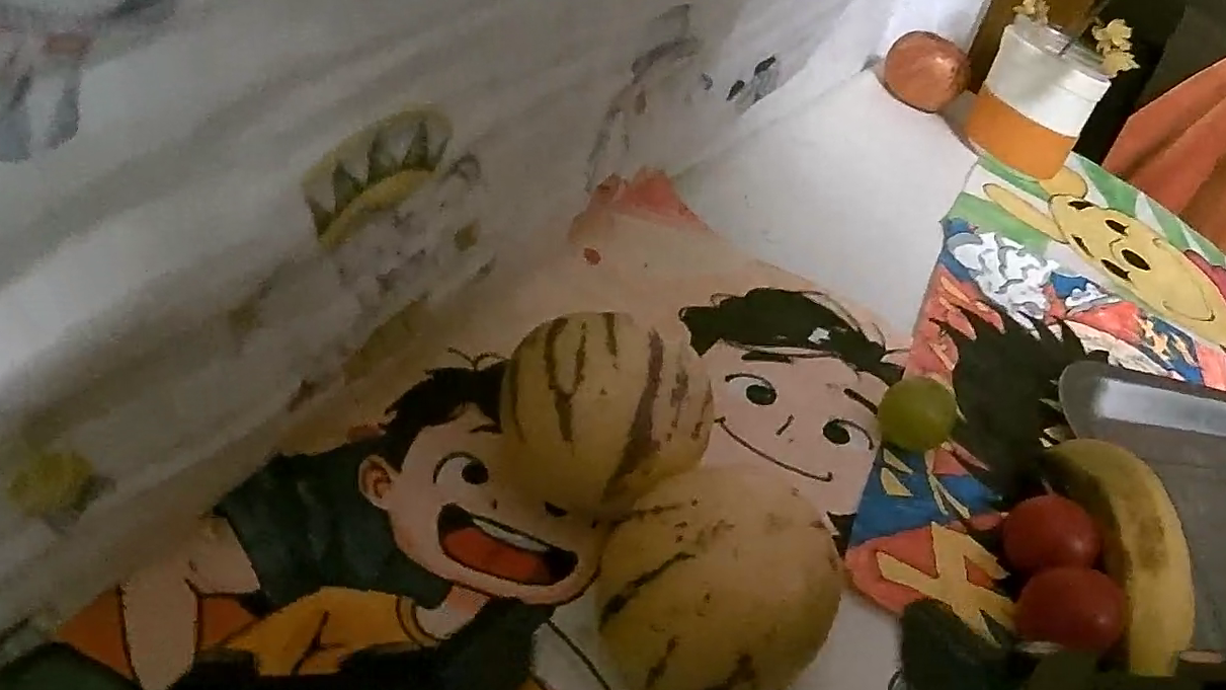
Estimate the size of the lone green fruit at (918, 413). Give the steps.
Physical size ≈ 2.5 cm
Edges: (912, 452), (924, 377)
Size in pixels = √((924 − 912)² + (452 − 377)²) = 76 px
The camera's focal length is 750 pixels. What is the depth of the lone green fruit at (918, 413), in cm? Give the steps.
Depth = focal length × physical size ÷ size in pixels = 750 × 2.5 ÷ 76 = 24.7 cm
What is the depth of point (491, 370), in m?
0.212
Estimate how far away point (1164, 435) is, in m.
0.307
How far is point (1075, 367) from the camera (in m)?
0.300
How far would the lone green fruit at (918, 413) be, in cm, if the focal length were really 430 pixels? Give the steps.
Depth = focal length × physical size ÷ size in pixels = 430 × 2.5 ÷ 76 = 14.1 cm
